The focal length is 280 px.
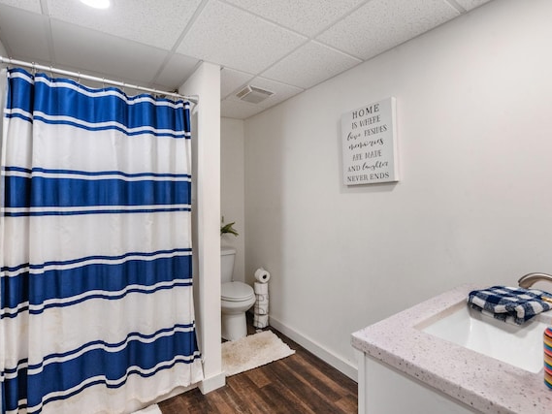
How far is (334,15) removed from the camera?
54.5 inches

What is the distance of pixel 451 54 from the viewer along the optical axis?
1420mm

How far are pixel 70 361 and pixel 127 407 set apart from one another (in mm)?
454

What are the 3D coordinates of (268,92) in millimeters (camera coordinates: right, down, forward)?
(-63, -967, 2382)

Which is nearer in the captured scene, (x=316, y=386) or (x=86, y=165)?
(x=86, y=165)

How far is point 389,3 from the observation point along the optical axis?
131 cm

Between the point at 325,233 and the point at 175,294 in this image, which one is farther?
the point at 325,233

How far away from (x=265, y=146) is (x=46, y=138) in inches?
69.6

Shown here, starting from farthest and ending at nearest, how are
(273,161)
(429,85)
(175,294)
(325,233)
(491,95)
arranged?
(273,161)
(325,233)
(175,294)
(429,85)
(491,95)

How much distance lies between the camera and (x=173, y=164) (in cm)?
185

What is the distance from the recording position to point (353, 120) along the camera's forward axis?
188 cm

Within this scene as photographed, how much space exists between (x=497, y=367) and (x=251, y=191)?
2.59 m

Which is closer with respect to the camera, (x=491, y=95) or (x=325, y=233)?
(x=491, y=95)

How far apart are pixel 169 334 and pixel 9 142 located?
1333 millimetres

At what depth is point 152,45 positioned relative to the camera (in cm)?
165

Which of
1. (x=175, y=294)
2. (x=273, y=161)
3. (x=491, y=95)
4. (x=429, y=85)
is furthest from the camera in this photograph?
(x=273, y=161)

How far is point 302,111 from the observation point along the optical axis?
2.38 m

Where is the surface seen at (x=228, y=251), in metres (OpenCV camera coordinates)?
(-0.48, 0.45, 2.85)

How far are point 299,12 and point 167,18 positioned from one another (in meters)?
0.66

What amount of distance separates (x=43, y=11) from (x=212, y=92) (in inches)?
35.0

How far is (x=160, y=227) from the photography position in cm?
178

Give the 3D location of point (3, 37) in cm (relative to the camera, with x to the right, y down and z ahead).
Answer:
(-149, -93, 157)

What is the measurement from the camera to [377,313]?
1803mm
